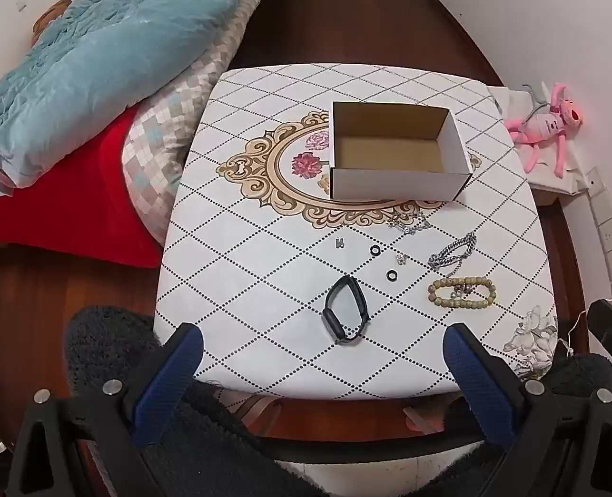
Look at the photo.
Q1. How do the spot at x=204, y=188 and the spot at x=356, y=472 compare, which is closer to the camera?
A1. the spot at x=356, y=472

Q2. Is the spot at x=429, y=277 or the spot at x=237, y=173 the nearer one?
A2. the spot at x=429, y=277

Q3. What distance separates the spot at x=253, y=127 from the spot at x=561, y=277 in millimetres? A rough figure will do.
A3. 1052 millimetres

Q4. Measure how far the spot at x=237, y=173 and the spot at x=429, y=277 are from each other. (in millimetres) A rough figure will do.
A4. 301 millimetres

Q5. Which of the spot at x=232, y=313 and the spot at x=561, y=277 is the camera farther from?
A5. the spot at x=561, y=277

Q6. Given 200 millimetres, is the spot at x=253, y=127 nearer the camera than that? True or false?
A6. false

